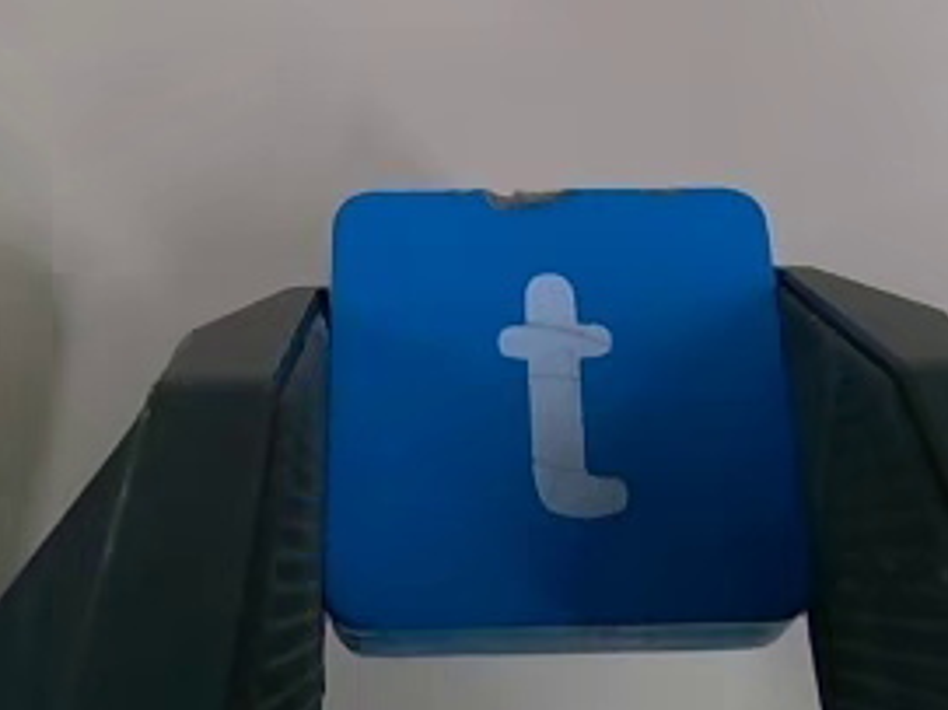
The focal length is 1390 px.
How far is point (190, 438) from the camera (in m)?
0.072
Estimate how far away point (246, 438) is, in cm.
7.2
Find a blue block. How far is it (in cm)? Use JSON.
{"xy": [557, 372], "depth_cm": 9.6}
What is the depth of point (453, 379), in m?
0.096
